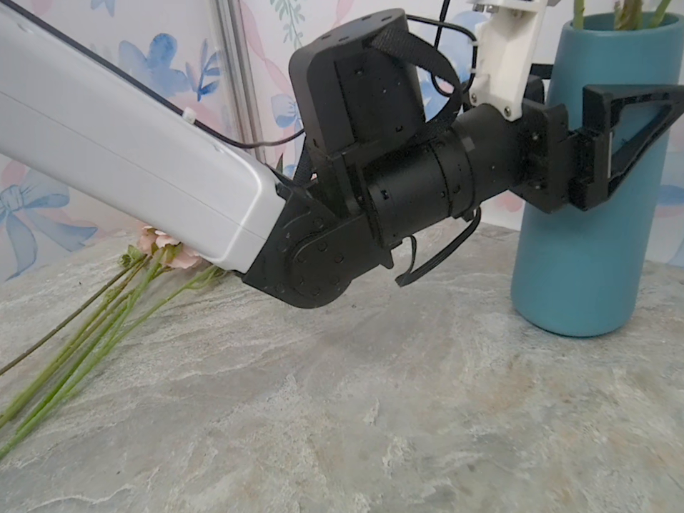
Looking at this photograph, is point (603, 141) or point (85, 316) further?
point (85, 316)

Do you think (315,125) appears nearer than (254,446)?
Yes

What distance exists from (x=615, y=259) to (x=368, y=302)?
217 mm

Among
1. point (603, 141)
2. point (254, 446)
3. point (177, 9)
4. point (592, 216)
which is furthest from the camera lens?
point (177, 9)

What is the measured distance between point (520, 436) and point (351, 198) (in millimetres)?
192

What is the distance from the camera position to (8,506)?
31.1 cm

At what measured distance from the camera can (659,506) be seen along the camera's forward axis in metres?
0.27

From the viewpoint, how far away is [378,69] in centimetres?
26.8

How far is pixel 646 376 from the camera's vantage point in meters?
0.36

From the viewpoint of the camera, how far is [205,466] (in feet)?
1.06

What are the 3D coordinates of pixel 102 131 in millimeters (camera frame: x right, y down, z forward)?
(-113, -54, 230)

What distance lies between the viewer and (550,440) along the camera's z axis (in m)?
0.32

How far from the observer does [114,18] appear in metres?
0.69

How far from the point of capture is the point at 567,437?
0.32 meters

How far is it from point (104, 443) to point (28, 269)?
42.9 cm

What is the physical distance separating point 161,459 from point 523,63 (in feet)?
1.14

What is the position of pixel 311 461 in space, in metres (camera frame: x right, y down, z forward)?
(-0.022, 0.133, 0.321)

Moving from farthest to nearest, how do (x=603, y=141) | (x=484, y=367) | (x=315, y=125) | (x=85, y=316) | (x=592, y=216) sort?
1. (x=85, y=316)
2. (x=484, y=367)
3. (x=592, y=216)
4. (x=603, y=141)
5. (x=315, y=125)

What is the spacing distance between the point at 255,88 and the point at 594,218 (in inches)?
25.46

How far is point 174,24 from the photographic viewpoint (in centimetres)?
76.3

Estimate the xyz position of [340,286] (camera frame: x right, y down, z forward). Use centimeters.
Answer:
(-0.2, 1.9, 29.8)

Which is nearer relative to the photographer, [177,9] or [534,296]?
[534,296]

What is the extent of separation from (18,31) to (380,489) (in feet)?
0.96
